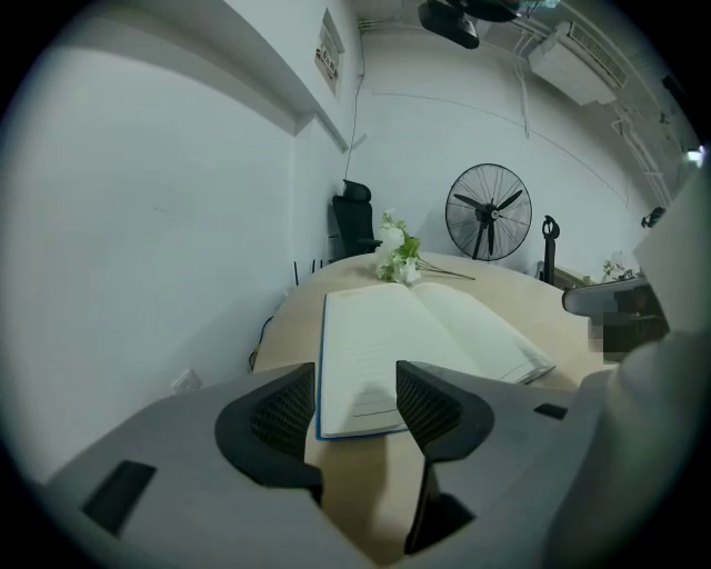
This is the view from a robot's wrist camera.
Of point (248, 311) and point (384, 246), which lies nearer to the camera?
point (384, 246)

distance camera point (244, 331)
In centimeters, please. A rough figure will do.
69

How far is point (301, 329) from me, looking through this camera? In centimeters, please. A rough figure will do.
21

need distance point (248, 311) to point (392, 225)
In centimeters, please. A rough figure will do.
74

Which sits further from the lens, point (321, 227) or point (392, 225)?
point (321, 227)

